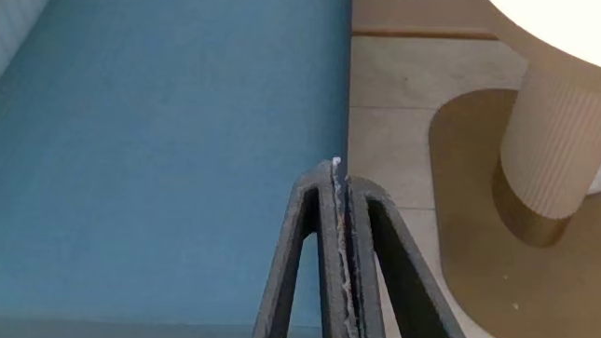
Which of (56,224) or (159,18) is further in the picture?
(159,18)

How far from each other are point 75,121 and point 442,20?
3.969 ft

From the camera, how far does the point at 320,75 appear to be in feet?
2.799

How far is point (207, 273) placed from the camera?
629mm

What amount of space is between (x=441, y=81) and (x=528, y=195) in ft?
1.785

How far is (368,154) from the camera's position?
4.627 ft

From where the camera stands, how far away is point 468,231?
124.9 cm

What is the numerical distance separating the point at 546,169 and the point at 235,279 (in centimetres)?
70.0

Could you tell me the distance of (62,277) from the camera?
0.622 metres

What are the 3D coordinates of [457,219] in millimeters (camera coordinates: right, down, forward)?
(324, 106, 1273)

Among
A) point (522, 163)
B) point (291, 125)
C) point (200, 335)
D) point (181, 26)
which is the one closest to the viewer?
point (200, 335)

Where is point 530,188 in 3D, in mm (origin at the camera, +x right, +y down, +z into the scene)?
(429, 38, 1150)

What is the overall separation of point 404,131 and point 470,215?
281 millimetres

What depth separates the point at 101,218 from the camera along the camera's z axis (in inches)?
26.77

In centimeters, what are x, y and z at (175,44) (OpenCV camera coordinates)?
(-18.9, -18.6, 91.9)

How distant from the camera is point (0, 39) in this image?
90.0 centimetres

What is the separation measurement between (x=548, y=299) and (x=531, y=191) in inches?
8.05

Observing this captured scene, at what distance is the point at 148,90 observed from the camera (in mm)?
841

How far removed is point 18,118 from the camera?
2.654 ft

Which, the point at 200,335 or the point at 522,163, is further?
the point at 522,163

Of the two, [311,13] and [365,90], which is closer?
[311,13]

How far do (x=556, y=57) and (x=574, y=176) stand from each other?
0.745 m

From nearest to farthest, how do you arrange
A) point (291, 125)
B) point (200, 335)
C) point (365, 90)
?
point (200, 335) < point (291, 125) < point (365, 90)
